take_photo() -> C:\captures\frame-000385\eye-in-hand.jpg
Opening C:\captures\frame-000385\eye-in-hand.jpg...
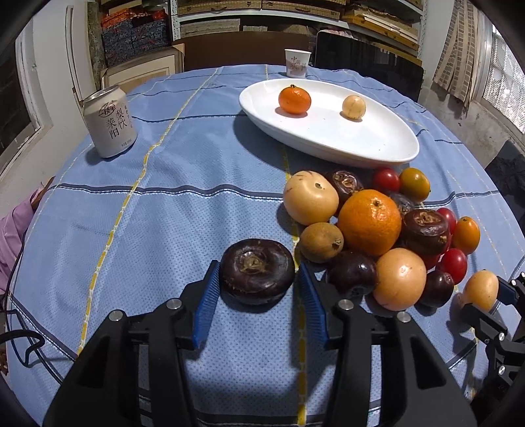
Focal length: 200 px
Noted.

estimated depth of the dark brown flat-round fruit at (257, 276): 104 mm
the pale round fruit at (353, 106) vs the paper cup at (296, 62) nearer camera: The pale round fruit
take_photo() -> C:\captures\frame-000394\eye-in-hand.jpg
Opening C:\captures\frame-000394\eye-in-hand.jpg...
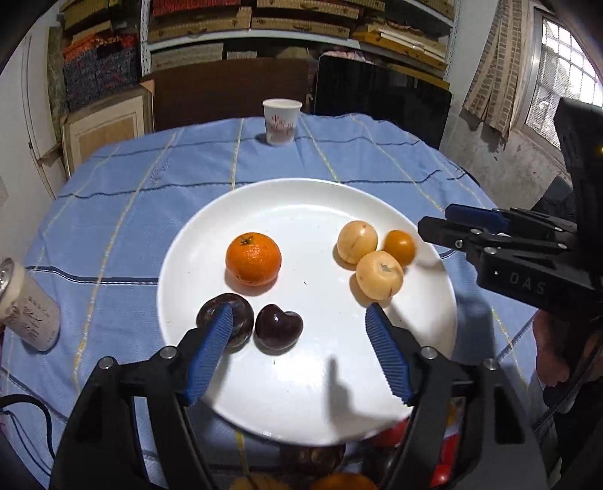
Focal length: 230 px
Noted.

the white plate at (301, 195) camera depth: 261 mm
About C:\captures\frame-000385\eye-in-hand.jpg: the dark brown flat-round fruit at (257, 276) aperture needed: 42 mm
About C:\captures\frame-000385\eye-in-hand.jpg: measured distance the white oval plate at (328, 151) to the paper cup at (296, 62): 432 mm
